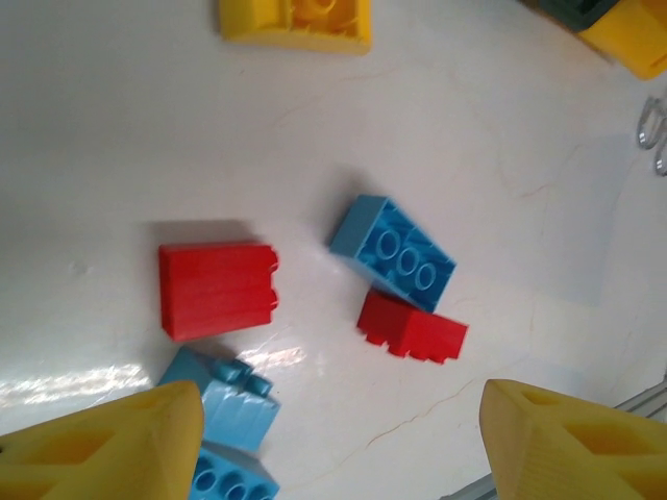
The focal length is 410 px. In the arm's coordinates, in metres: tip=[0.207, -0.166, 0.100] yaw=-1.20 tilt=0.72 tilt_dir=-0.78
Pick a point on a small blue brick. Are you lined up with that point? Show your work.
Small blue brick: pixel (240, 406)
Where the gripper would land if lowered straight down: (219, 322)
Gap right in the picture: about 0.000 m
Gap up in the picture: about -0.026 m
Picture right, in the arm's axes = (cos(yaw), sin(yaw)) = (cos(-1.20), sin(-1.20)) = (0.362, -0.932)
Picture up, in the arm's axes = (-sin(yaw), cos(yaw)) = (0.932, 0.362)
Move = gap right * picture right + gap up * picture up = 0.000 * (0.362, -0.932) + (-0.026) * (0.932, 0.362) = (-0.024, -0.009) m
Target = tip + move = (0.207, -0.166) + (-0.024, -0.009) = (0.183, -0.175) m
Length of the move = sqrt((-0.024)^2 + (-0.009)^2) = 0.026 m
Lined up (within 0.02 m)? 0.026 >= 0.02, so no
